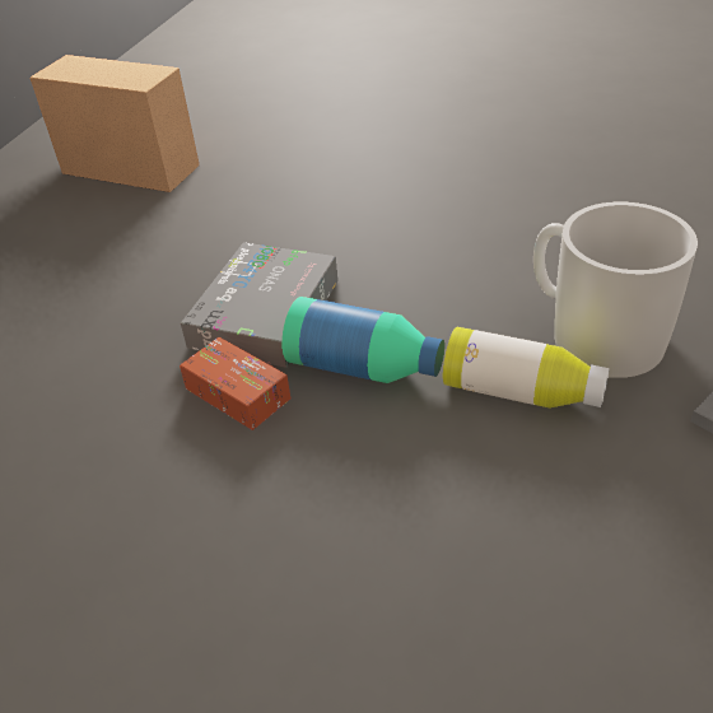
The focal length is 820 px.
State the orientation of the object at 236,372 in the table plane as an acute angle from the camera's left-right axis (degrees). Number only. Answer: 40
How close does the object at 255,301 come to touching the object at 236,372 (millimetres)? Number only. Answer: 6
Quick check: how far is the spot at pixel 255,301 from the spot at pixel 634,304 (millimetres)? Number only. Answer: 313
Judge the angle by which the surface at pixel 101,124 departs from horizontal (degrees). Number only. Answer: 90
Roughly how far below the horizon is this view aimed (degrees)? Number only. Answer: 42
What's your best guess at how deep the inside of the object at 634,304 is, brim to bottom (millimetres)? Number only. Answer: 101
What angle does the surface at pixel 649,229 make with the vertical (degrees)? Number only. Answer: 0
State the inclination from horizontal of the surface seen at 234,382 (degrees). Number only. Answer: 0
